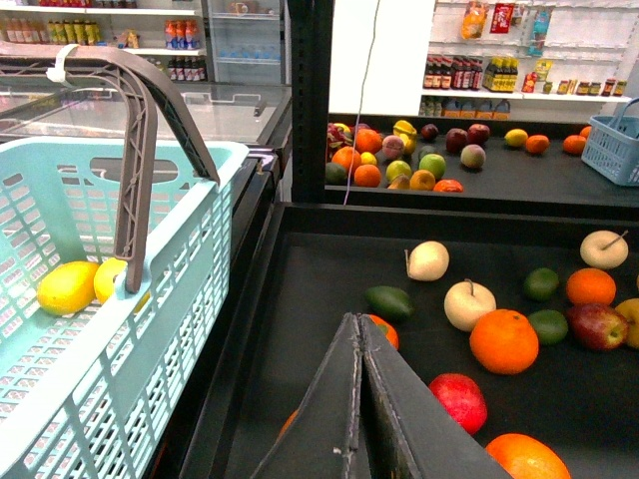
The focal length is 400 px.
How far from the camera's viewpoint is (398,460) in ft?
0.21

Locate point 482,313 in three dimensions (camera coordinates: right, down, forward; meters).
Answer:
(0.265, 0.114, 0.643)

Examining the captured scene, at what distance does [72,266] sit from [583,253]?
0.96 meters

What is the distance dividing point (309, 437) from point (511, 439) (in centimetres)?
46.7

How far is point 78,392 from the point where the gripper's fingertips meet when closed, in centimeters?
17.7

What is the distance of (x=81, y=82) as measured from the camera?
0.21m

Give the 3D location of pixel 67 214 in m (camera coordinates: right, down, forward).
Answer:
(-0.311, -0.037, 0.488)

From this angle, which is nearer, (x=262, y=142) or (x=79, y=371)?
(x=79, y=371)

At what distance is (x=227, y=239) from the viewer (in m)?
0.42

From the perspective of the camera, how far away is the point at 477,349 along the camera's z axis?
59.2 centimetres

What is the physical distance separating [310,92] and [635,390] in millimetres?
754

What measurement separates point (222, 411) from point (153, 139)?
1.073 feet

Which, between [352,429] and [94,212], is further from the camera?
[94,212]

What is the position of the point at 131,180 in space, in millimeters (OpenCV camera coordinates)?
(-97, -33, 205)

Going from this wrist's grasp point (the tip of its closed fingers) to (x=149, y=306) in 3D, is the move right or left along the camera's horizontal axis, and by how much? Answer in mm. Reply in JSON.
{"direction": "left", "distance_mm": 121}

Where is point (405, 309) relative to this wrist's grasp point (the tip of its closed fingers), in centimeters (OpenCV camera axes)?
(13.4, 8.8, 55.4)

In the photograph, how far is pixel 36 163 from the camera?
1.480 feet

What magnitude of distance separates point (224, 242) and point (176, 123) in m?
0.18

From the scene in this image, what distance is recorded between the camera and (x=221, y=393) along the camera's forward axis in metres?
0.45

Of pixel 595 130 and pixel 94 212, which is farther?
pixel 595 130

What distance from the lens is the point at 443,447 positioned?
0.197ft

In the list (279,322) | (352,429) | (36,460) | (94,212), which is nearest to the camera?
(352,429)

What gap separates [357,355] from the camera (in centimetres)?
8.1

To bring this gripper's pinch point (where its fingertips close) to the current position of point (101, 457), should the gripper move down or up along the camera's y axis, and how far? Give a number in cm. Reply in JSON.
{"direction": "down", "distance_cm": 10.5}

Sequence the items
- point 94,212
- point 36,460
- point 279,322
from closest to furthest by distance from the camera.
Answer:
point 36,460
point 94,212
point 279,322

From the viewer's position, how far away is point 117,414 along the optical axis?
0.25 meters
